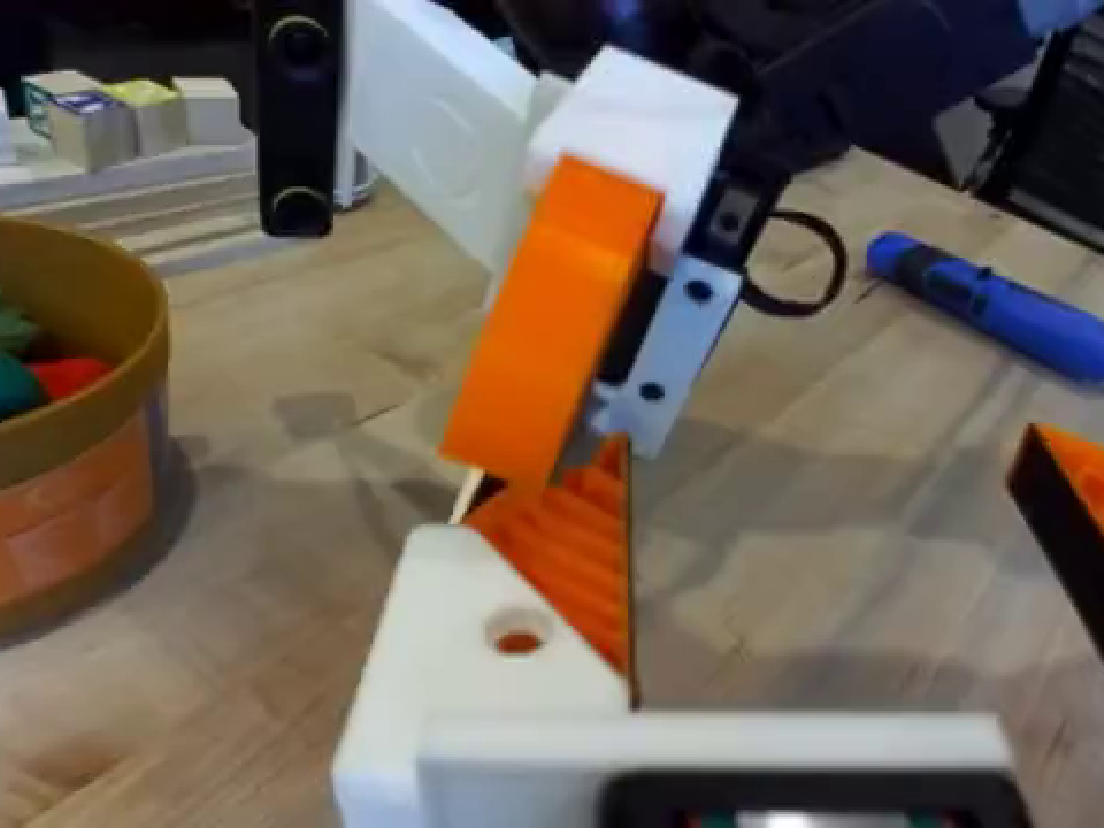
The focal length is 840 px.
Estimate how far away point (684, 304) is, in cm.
21.6
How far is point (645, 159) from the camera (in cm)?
15.3
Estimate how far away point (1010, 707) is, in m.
0.362
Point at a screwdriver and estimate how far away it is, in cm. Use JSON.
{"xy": [1054, 332], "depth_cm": 59.8}
